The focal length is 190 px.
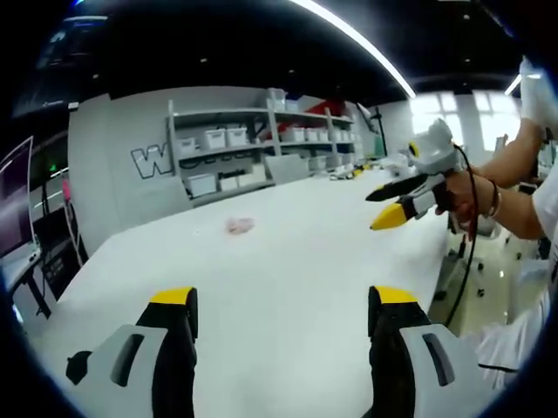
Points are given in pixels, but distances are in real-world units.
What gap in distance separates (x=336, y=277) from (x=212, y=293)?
16.1 centimetres

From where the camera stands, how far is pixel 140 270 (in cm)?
27.8

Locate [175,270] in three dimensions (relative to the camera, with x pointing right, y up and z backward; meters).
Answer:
(-0.194, -0.104, -0.277)

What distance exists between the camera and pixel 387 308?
0.239ft

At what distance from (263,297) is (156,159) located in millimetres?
2212

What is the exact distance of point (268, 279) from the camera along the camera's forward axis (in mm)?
232

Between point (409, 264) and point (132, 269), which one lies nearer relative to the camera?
point (409, 264)

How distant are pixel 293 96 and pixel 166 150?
9.151ft

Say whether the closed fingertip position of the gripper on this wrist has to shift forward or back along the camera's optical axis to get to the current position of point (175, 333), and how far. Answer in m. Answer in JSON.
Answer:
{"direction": "back", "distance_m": 0.068}

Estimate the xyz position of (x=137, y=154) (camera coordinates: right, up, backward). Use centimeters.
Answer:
(-167.3, 65.8, -152.8)

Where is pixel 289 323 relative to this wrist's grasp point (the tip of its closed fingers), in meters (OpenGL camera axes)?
(0.007, -0.054, -0.027)

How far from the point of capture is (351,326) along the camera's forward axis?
0.433ft

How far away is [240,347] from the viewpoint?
0.125m

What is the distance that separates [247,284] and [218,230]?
0.980 ft

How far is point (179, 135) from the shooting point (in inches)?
71.30

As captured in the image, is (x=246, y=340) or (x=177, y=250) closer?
(x=246, y=340)

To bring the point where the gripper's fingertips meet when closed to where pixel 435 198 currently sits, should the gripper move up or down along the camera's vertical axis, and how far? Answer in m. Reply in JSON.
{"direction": "up", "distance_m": 0.068}

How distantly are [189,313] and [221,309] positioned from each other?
11.7 centimetres

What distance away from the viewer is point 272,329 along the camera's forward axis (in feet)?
0.477

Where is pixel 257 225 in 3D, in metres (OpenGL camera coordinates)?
(-0.069, -0.036, -0.482)

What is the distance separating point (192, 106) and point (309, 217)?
253.5 centimetres

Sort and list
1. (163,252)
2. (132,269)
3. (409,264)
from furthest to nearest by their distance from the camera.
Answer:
(163,252) > (132,269) > (409,264)

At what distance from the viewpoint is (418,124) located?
3.326 metres

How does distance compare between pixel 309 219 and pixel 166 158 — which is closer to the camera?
pixel 309 219

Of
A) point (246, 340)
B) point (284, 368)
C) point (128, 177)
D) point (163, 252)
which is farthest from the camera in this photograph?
point (128, 177)

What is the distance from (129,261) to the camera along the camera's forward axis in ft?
1.057

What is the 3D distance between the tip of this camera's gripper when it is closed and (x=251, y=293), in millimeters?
102
